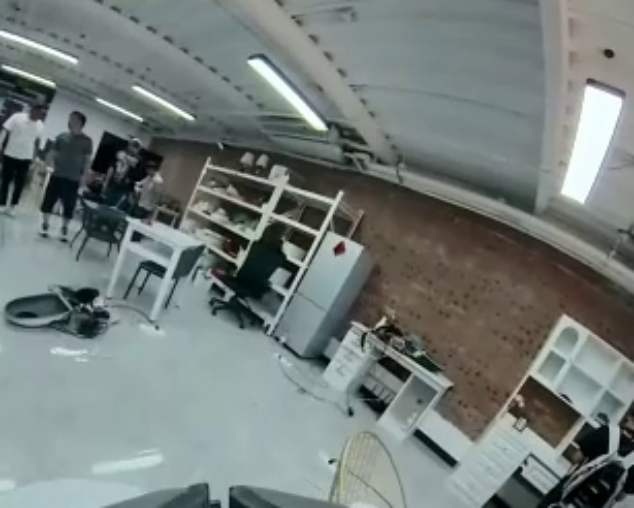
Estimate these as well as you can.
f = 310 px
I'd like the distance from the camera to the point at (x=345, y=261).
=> Approx. 372.6 centimetres.
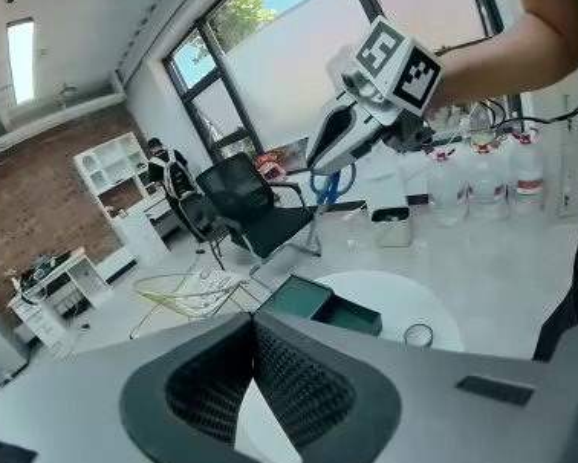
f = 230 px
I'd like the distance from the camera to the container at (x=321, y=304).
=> Approx. 54.2 centimetres.
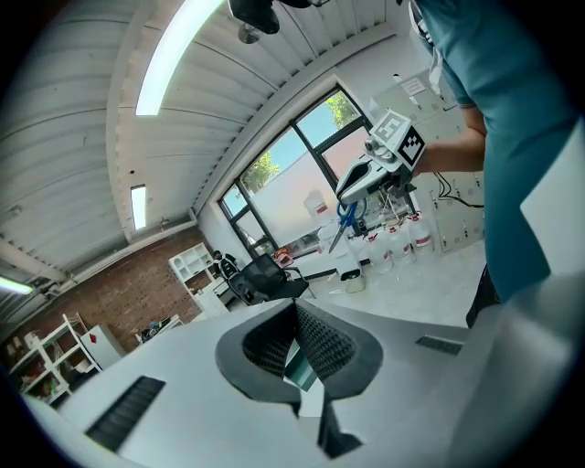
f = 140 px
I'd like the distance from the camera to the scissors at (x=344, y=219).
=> Approx. 29.9 centimetres.
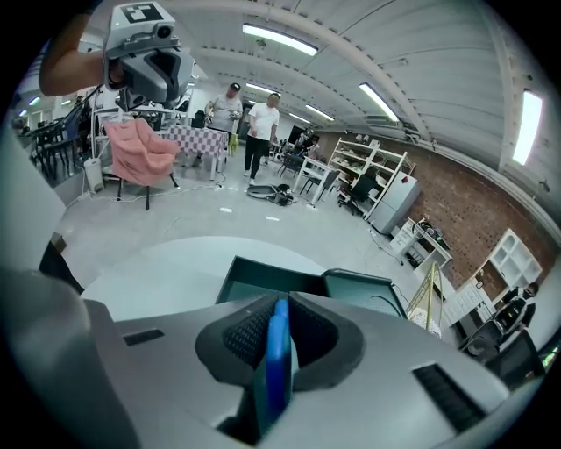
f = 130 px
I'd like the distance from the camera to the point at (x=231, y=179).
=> Approx. 227.1 centimetres.
